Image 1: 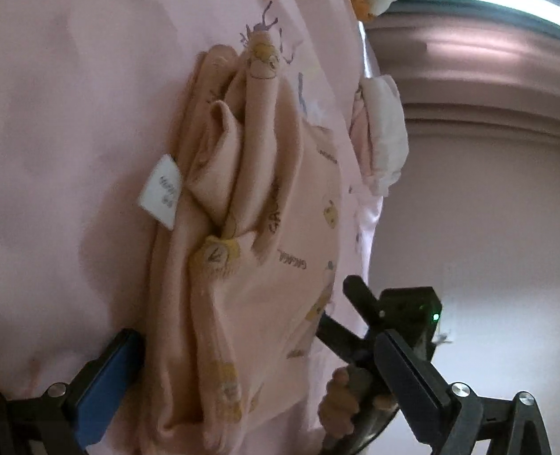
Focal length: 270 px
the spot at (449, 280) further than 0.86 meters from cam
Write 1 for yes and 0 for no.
1
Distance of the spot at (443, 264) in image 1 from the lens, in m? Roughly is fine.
approximately 1.3 meters
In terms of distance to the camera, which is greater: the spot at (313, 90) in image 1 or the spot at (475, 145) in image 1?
the spot at (475, 145) in image 1
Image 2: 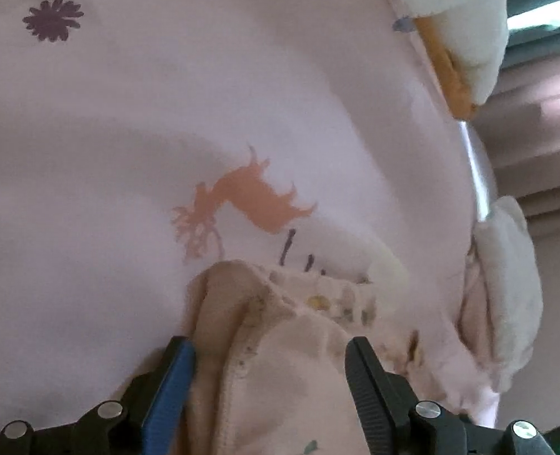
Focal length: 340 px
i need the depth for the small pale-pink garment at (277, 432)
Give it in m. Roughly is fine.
approximately 0.1 meters
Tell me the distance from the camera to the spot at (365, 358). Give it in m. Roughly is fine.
approximately 0.1 meters
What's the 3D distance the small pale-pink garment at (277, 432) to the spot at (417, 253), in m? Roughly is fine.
approximately 0.3 meters
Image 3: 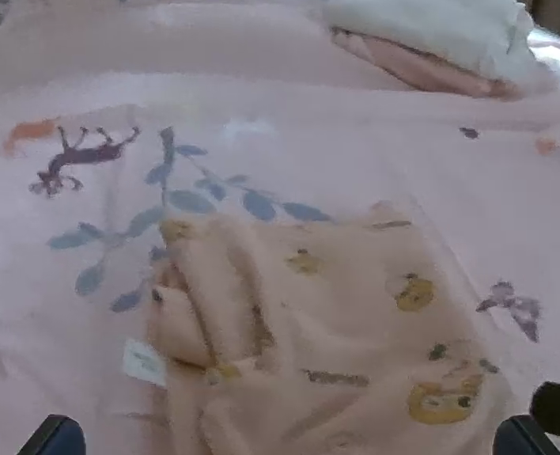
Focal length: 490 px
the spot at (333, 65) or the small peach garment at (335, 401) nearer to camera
the small peach garment at (335, 401)
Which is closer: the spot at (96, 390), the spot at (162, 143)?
the spot at (96, 390)
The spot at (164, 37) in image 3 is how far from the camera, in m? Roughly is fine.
approximately 0.6 meters
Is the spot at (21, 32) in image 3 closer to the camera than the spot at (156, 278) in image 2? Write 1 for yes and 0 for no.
0
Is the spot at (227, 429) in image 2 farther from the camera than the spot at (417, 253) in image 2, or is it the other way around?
the spot at (417, 253) in image 2
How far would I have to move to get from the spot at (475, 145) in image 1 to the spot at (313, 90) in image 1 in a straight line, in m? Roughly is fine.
approximately 1.7 meters
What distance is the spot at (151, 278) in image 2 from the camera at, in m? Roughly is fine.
approximately 0.1 meters
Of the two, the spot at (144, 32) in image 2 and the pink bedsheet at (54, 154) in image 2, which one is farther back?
the spot at (144, 32) in image 2
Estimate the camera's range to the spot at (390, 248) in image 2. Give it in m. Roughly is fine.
approximately 0.3 meters
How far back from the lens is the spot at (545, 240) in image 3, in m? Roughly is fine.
approximately 0.3 meters
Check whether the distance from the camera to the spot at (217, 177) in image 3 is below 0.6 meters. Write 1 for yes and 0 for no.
1
